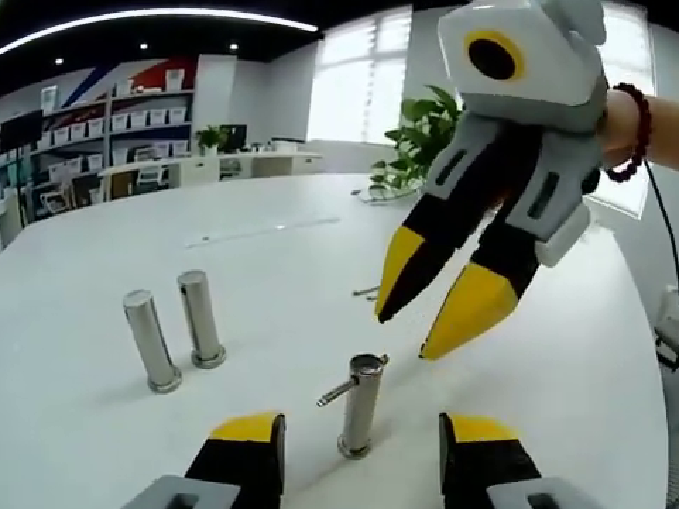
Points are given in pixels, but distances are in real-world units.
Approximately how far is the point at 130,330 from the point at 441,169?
0.863ft

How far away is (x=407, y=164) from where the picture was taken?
2.499ft

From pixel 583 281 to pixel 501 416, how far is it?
411 mm

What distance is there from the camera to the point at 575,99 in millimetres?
80

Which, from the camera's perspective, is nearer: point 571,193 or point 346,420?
point 571,193

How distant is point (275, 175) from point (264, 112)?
2.402m

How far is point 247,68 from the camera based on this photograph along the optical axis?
4571mm

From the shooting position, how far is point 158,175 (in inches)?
143.72

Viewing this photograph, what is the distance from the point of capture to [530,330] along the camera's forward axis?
0.813 feet

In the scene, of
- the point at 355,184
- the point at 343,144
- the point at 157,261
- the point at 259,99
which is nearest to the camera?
the point at 157,261

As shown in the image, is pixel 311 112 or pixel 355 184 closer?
pixel 355 184

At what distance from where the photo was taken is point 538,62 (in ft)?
0.261

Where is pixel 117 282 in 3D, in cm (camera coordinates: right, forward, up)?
(-25.7, 27.5, -2.5)

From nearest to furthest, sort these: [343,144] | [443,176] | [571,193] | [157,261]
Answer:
[571,193]
[443,176]
[157,261]
[343,144]

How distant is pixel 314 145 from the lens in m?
4.058

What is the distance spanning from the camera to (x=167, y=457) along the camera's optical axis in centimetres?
11.1

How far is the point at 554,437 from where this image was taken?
0.128 meters

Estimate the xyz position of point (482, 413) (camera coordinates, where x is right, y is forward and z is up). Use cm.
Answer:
(9.1, 15.5, -10.1)

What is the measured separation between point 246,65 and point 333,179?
4.998 m

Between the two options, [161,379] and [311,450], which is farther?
[161,379]

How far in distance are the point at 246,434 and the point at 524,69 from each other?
0.553ft

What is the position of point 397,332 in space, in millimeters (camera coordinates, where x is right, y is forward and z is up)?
(48, 238, -64)

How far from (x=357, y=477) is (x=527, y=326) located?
23.3 centimetres
